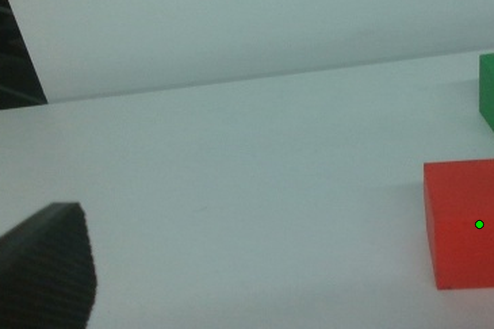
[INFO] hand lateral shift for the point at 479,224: 8.2 cm right
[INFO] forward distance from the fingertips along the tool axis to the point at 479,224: 15.6 cm
